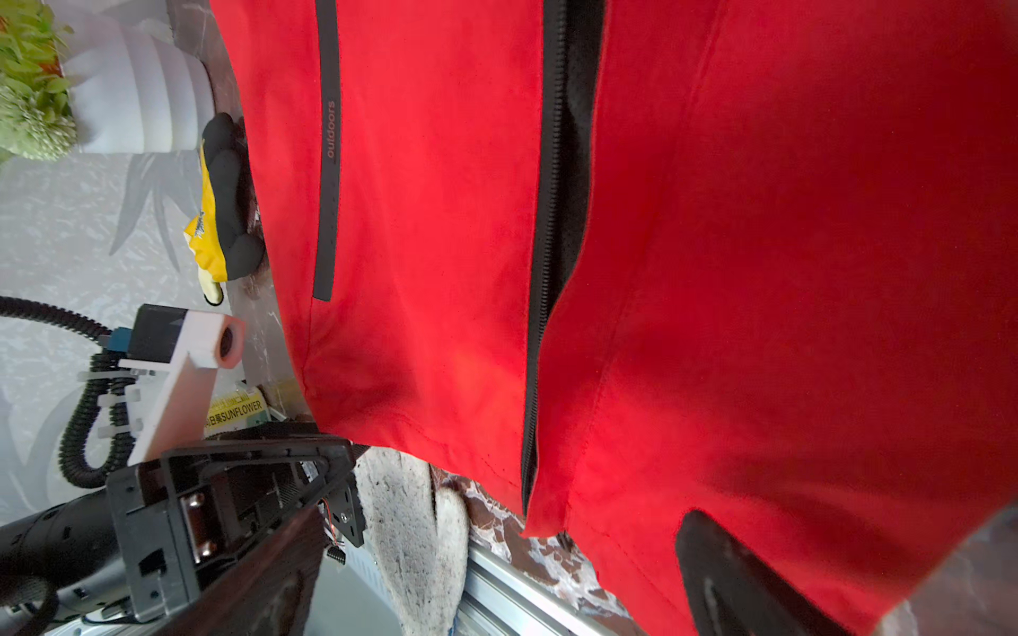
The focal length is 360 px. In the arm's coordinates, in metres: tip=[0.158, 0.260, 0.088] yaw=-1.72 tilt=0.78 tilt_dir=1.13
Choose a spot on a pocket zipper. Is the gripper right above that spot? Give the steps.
Pocket zipper: at (327, 165)
Spot straight below the gripper: (594, 435)
Gap right in the picture ~ -0.179 m
Gap up in the picture ~ 0.102 m
Picture right, in the arm's axes = (cos(yaw), sin(yaw)) = (cos(-1.72), sin(-1.72)) = (-0.149, -0.989)
Picture up, in the arm's axes = (-sin(yaw), cos(yaw)) = (0.989, -0.149)
Move = gap right * picture right + gap up * picture up = -0.179 * (-0.149, -0.989) + 0.102 * (0.989, -0.149) = (0.128, 0.162) m
Target = tip + move = (0.158, 0.260) + (0.128, 0.162) = (0.286, 0.422) m
Length of the move = sqrt(0.128**2 + 0.162**2) = 0.206 m
Lined up (within 0.02 m)? 0.206 >= 0.02, so no
